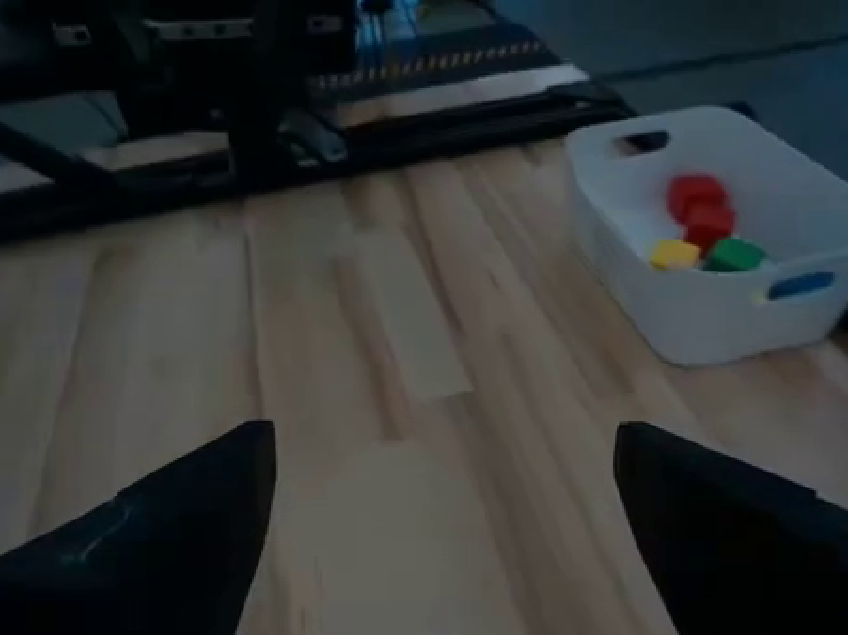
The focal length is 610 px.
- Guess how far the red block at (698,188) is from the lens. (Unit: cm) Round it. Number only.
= 48
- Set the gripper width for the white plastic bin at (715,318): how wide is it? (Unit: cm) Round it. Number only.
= 21
